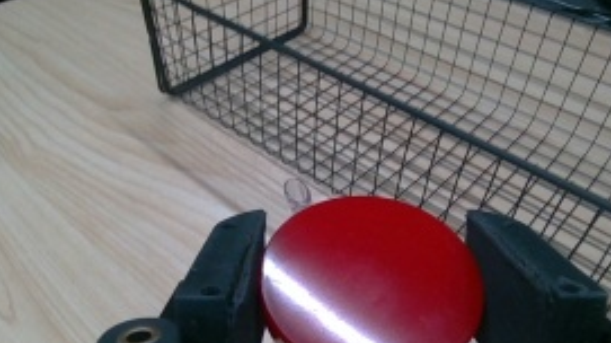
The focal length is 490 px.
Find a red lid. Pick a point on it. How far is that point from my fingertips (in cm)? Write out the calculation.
Where the fingertips would meet: pixel (358, 242), depth ≈ 11.2 cm
Red lid: pixel (370, 271), depth ≈ 8.1 cm
Ahead = object depth - fingertip depth = 8.1 - 11.2 = -3.1 cm
Right of the fingertips ≈ 0.0 cm
Down from the fingertips ≈ 0.3 cm
Distance = √(ahead² + right² + down²) = √((-3.1)² + 0.0² + 0.3²) = 3.1 cm
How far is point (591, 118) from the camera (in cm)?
33.7
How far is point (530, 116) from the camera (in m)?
0.335
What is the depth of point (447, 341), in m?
0.073
